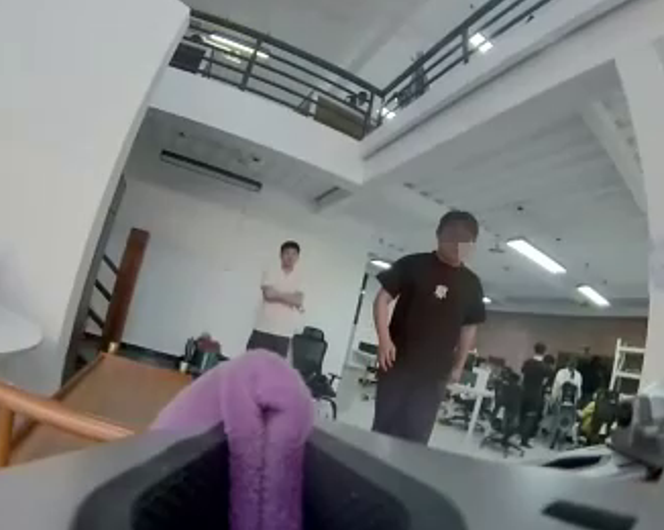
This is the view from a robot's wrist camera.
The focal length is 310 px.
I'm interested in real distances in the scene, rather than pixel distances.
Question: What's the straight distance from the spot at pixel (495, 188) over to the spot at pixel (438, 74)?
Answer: Roughly 1210 millimetres.

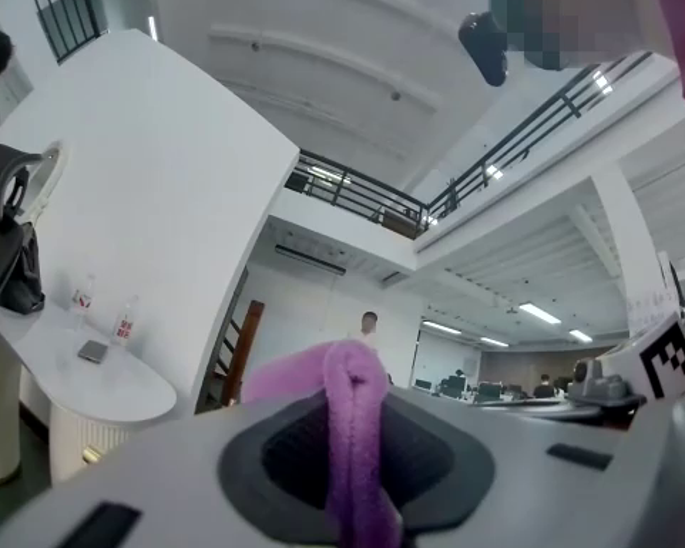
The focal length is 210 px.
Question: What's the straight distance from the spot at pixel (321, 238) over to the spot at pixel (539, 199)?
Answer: Roughly 2269 millimetres.

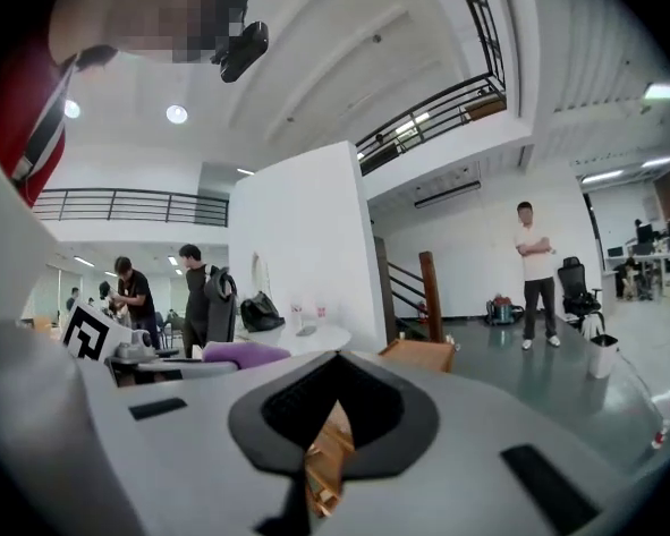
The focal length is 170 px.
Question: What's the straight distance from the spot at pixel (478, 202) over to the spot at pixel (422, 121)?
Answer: Roughly 1668 millimetres.

